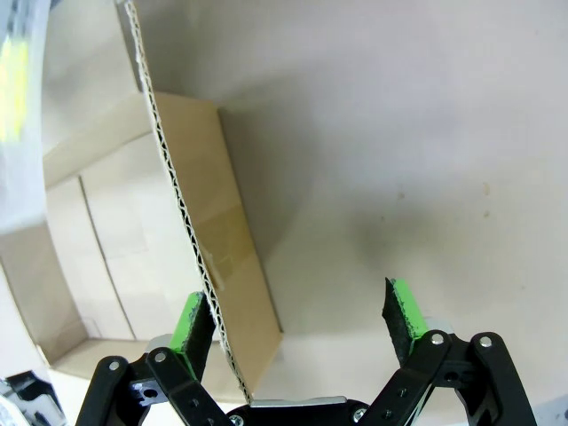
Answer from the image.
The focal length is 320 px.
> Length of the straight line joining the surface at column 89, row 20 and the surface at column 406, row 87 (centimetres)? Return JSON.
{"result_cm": 26.8}
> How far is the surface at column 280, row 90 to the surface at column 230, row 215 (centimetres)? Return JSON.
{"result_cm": 12.2}
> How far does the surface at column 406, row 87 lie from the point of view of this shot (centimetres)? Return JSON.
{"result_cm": 24.8}
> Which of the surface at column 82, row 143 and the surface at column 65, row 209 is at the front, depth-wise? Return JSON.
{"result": "surface at column 82, row 143"}
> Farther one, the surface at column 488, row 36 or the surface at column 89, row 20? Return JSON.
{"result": "surface at column 488, row 36"}
